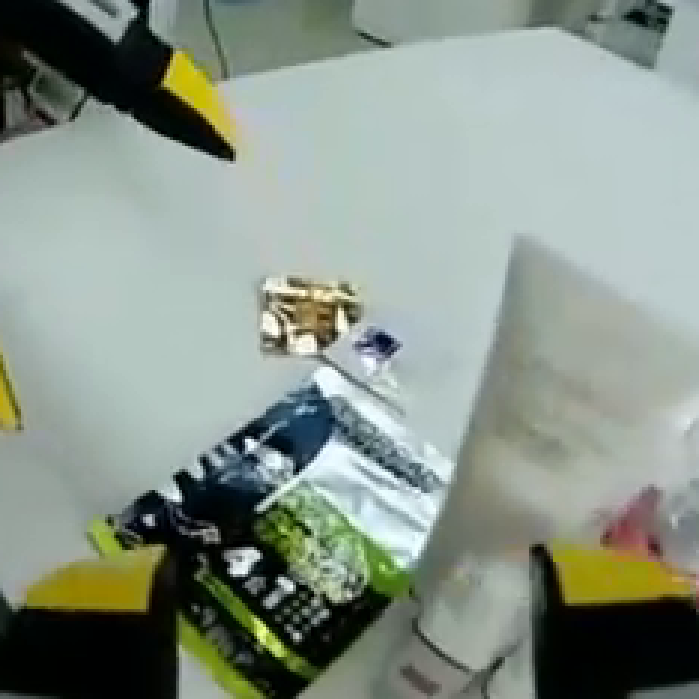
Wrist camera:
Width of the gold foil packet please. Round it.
0.06 meters.
